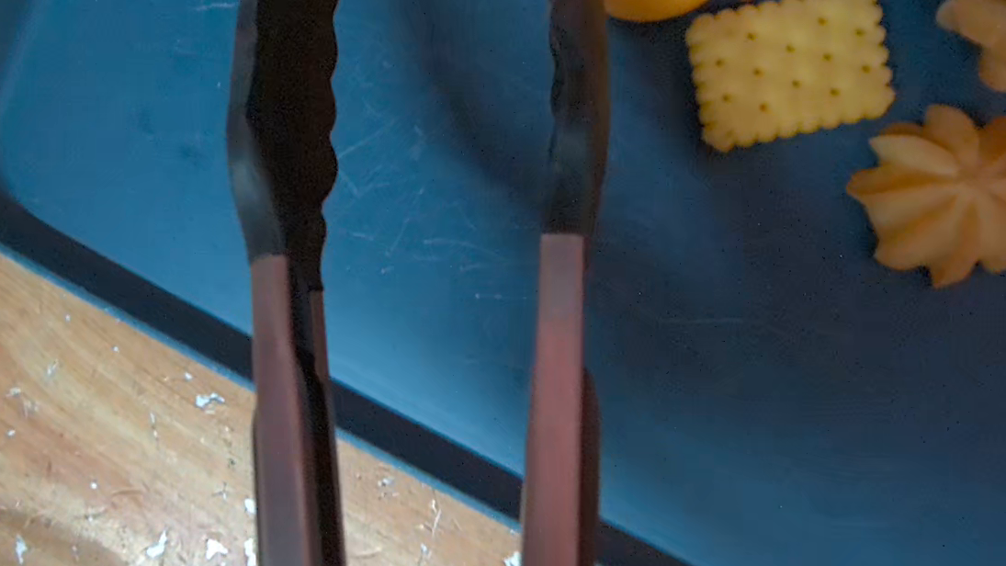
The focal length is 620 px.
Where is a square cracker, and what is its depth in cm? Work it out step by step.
Pixel: (789, 59)
Endpoints: (695, 85), (885, 45)
Apparent size = sqrt((885 - 695)^2 + (85 - 45)^2) = 194 px
True size ≈ 4.8 cm
Distance = focal length * true size / apparent size = 620 * 4.8 / 194 = 15.3 cm
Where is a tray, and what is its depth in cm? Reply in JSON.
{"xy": [985, 495], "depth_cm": 16.4}
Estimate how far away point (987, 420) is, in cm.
16.4
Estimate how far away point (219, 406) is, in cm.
18.8
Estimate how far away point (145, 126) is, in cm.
18.5
